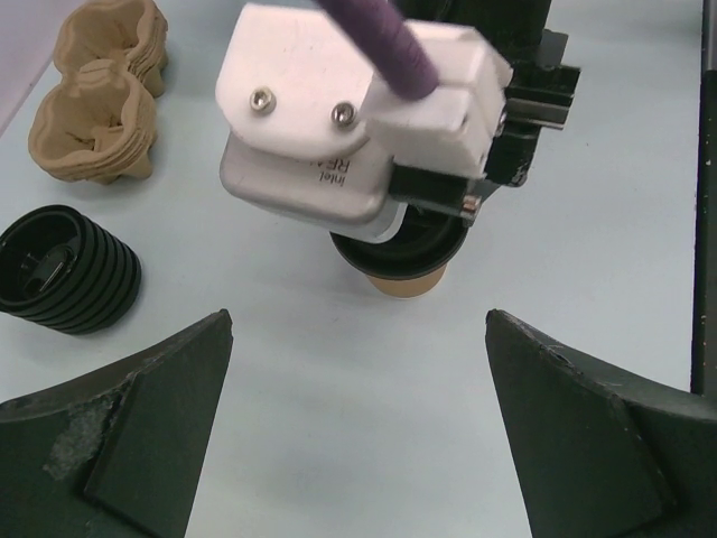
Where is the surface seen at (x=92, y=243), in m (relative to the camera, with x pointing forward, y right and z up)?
(0.327, -0.203, 0.022)

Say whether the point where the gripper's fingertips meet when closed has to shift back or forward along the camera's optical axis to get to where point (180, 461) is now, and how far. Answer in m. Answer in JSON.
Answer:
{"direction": "back", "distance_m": 0.041}

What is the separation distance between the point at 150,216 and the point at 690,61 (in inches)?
20.46

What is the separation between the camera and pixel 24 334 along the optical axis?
386 mm

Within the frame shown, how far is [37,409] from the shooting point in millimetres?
71

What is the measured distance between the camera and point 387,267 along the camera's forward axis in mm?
256

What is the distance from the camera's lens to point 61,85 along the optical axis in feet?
1.353

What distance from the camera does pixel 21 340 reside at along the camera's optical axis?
385mm

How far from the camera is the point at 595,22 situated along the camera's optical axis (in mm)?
427

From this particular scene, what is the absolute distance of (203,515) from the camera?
1.013 feet

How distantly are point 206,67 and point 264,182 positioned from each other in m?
0.412

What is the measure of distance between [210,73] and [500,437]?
45.9 centimetres

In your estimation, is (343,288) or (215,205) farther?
(215,205)

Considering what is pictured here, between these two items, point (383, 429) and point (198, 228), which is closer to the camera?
point (383, 429)

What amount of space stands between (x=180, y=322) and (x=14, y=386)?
0.153 metres

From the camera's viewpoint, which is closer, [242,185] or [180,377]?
[180,377]

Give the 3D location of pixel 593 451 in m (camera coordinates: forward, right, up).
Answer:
(0.082, 0.044, -0.034)

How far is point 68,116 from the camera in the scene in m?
0.413

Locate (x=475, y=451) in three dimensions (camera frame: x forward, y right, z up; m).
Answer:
(0.300, 0.078, -0.123)

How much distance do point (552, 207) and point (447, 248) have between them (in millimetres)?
155

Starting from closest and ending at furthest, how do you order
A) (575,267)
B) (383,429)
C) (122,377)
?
(122,377) → (383,429) → (575,267)

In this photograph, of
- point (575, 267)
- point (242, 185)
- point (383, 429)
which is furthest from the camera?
point (575, 267)

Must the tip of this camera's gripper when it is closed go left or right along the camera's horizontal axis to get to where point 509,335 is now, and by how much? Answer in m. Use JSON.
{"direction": "right", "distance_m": 0.045}

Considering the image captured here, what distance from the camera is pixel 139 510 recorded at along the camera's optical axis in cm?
8.9

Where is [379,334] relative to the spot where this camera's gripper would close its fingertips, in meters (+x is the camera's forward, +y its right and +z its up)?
(0.191, 0.015, -0.031)

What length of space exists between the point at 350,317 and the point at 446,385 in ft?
0.295

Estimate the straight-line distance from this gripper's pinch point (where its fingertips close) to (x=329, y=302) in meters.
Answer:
0.208
